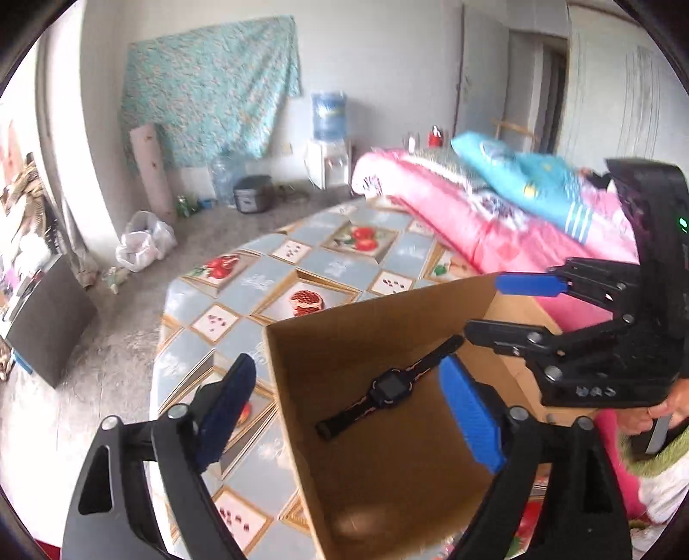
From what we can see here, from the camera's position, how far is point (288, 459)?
0.243m

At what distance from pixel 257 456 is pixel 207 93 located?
2112mm

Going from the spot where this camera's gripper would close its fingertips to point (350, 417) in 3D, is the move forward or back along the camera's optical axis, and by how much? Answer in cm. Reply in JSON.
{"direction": "forward", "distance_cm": 14.8}

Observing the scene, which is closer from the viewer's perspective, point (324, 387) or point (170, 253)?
point (324, 387)

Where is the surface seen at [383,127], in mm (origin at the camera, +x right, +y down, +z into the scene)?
(350, -1442, 2014)

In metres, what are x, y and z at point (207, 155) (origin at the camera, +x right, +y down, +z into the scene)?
(-1.037, -1.021, 1.627)

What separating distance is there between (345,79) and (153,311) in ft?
6.861

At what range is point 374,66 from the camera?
159.1cm

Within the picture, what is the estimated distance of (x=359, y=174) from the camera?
3.077 ft

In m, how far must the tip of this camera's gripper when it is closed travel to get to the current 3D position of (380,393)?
0.190

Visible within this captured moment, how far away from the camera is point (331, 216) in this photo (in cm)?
62.8

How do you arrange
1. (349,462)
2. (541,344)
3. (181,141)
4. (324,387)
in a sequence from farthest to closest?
(181,141) → (324,387) → (349,462) → (541,344)

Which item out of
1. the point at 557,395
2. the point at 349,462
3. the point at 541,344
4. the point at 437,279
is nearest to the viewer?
the point at 557,395

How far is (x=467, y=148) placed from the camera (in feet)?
2.472

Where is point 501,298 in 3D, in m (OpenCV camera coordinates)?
(0.227, 0.012, 0.334)

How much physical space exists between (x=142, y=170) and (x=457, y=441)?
2.104 meters

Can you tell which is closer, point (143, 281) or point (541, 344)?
point (541, 344)

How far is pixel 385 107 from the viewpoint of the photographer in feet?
6.195

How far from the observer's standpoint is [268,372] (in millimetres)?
325

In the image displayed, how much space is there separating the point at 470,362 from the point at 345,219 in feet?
1.409

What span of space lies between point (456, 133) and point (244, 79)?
2117mm

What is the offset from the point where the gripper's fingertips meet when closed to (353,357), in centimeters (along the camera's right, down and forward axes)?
(1.1, 4.9, 19.2)

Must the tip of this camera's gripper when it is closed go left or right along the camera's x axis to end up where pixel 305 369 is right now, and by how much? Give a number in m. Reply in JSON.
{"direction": "left", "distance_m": 0.048}

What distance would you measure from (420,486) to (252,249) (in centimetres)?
50.1

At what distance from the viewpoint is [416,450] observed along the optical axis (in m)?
0.253

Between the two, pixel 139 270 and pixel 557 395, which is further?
pixel 139 270

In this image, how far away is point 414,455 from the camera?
249mm
